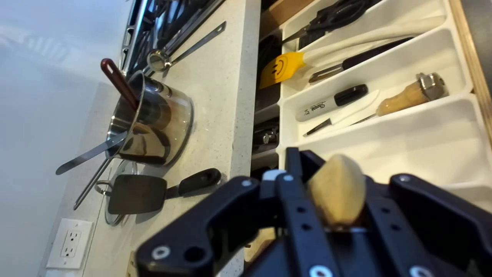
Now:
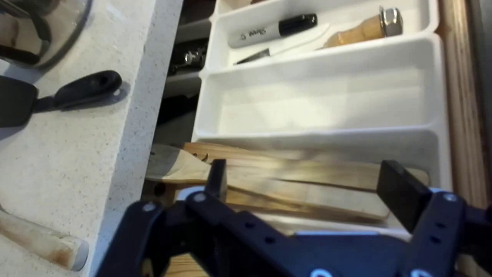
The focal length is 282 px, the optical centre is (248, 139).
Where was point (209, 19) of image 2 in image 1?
[277, 103]
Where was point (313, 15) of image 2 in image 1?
[363, 85]
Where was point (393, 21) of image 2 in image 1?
[432, 85]
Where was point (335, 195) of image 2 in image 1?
hidden
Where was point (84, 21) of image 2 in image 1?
[190, 128]
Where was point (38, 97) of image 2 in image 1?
[167, 187]
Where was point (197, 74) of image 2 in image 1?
[274, 150]
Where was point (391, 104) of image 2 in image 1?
[450, 157]
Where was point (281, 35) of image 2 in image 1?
[338, 106]
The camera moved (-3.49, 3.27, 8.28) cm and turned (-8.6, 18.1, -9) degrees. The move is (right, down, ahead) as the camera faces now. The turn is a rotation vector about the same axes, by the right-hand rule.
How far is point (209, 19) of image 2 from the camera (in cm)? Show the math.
Same point in image 1: (277, 103)
Lens distortion: small
Corrected for the turn = (277, 103) rotated by (8.6, -18.1, 9) degrees = (196, 56)
Parallax in y = 56 - 19 = 37 px
Pixels from centre = 56 - 139 = -83 px
Depth = (focal length * move down - pixels from centre * move ahead) / parallax = (282 * 3.27 - (-83) * 8.28) / 37 = (922.14 - (-687.24)) / 37 = 1609.38 / 37 = 43.5 cm
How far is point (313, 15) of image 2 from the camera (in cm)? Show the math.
Same point in image 1: (363, 85)
Lens distortion: small
Corrected for the turn = (363, 85) rotated by (8.6, -18.1, 9) degrees = (280, 57)
Parallax in y = 57 - 15 = 42 px
Pixels from centre = 57 - 139 = -82 px
Depth = (focal length * move down - pixels from centre * move ahead) / parallax = (282 * 3.27 - (-82) * 8.28) / 42 = (922.14 - (-678.96)) / 42 = 1601.1 / 42 = 38.1 cm
